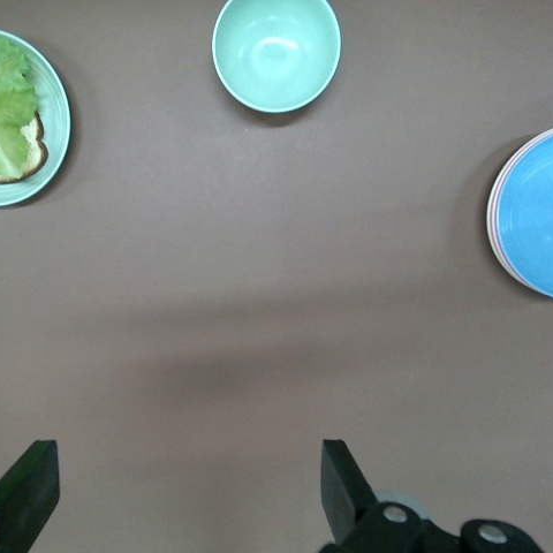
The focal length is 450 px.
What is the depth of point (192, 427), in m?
0.590
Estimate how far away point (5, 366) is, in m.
0.588
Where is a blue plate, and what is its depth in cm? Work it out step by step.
Location: (539, 219)
Endpoints: (538, 137), (538, 290)
Apparent size = 290 - 137 = 153 px
True size ≈ 17.6 cm
Depth = focal length × true size / apparent size = 450 × 17.6 / 153 = 51.8 cm
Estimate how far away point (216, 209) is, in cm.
54.4
